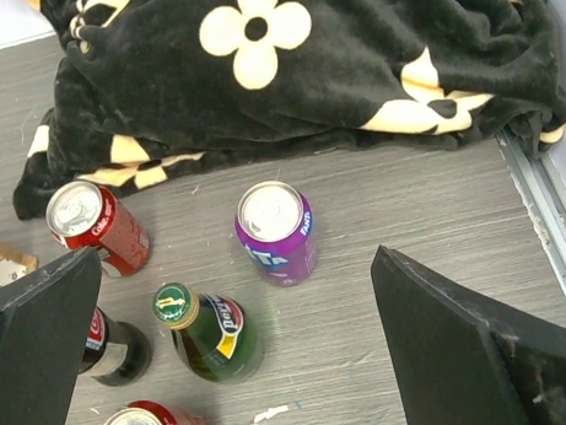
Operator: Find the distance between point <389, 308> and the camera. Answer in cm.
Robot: 13.7 cm
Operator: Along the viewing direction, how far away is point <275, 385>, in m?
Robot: 0.448 m
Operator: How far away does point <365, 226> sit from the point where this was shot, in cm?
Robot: 50.1 cm
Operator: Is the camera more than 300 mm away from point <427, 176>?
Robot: yes
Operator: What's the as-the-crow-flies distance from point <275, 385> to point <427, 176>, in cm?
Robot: 26.1 cm
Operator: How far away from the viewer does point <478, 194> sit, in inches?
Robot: 19.8 in
